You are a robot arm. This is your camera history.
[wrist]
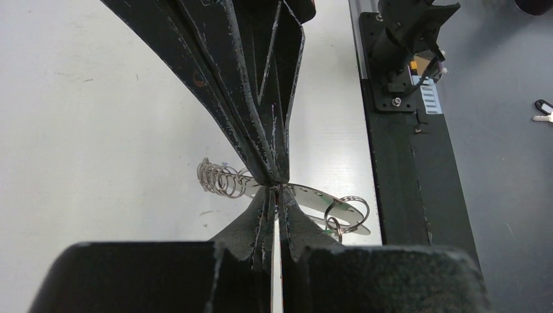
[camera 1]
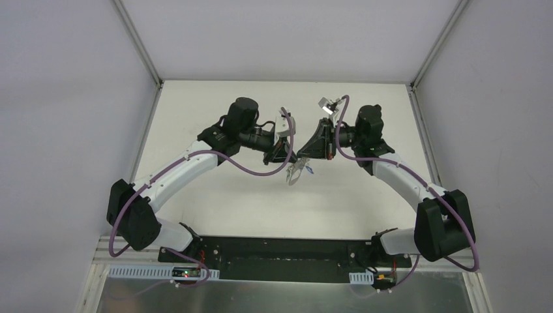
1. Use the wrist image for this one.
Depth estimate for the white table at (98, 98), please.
about 16.0 inches
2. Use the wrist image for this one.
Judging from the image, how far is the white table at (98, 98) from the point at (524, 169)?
about 25.7 inches
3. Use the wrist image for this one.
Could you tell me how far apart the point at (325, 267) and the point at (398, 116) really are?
about 18.0 inches
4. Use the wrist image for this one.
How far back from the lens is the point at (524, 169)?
about 17.2 inches
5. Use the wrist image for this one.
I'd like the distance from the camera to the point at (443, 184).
about 16.3 inches
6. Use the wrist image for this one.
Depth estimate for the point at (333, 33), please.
about 19.1 inches
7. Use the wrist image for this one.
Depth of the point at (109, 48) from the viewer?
about 17.1 inches
